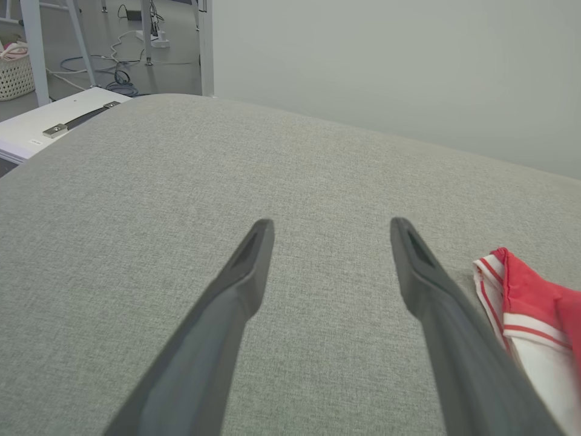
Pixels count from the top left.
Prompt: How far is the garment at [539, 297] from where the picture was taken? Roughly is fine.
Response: 21 cm.

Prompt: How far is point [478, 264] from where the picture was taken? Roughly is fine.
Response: 23 cm.

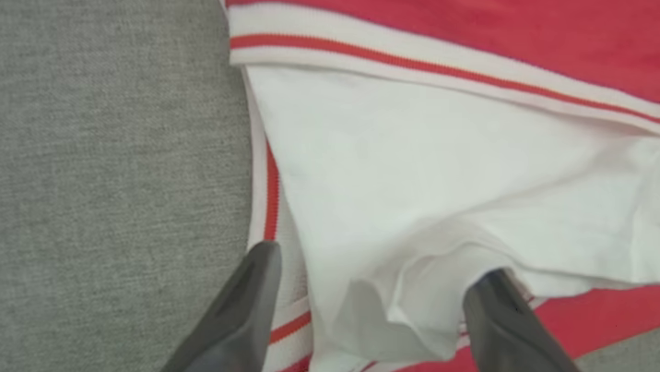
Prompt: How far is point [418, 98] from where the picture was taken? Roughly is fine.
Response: 15 cm.

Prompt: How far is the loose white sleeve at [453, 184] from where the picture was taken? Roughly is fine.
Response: 15 cm.

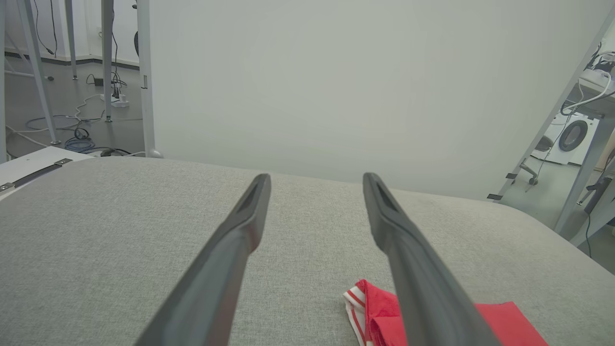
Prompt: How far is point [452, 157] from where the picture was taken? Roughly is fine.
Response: 75 cm.

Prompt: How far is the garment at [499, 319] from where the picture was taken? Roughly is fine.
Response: 26 cm.

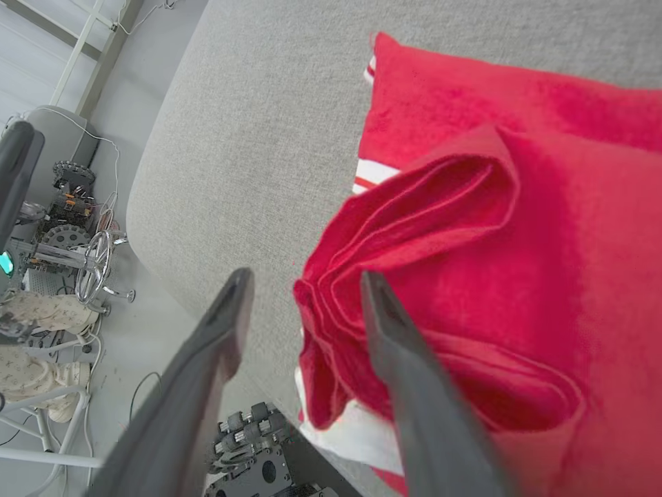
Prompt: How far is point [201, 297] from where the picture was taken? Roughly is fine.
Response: 28 cm.

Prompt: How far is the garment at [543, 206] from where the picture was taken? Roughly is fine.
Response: 10 cm.

